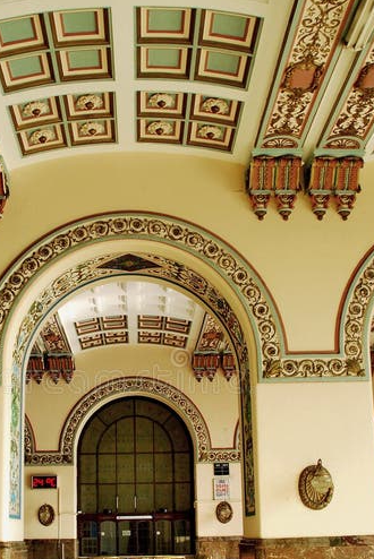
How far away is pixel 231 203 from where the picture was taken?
9400 millimetres

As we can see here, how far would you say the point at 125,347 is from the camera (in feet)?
57.6

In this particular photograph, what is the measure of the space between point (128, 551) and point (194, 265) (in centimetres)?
1029

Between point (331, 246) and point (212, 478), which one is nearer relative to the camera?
point (331, 246)

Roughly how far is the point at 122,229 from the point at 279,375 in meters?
2.47

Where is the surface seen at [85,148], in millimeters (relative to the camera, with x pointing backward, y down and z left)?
(-9359, -1512, 1188)

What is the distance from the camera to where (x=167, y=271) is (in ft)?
32.8

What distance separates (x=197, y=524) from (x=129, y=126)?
1052cm

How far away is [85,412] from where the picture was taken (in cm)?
1731

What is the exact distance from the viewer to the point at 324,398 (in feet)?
29.1

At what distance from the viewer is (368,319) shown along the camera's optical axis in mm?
9134

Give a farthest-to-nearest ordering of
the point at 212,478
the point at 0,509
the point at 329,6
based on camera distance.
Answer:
1. the point at 212,478
2. the point at 0,509
3. the point at 329,6

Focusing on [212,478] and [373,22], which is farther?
[212,478]

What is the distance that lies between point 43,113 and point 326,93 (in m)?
2.92

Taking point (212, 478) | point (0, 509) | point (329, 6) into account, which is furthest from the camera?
point (212, 478)

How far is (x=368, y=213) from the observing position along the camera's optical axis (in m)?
9.45

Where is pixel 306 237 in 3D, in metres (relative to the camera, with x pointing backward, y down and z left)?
(-9.34, -0.47, -1.37)

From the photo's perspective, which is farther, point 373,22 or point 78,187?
point 78,187

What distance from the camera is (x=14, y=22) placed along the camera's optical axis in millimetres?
7059

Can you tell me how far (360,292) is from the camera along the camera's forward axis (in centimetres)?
921

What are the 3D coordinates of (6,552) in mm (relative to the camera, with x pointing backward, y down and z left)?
(-8087, 2925, 1931)

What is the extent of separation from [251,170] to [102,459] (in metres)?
10.6

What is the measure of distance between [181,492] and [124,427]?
2017 mm
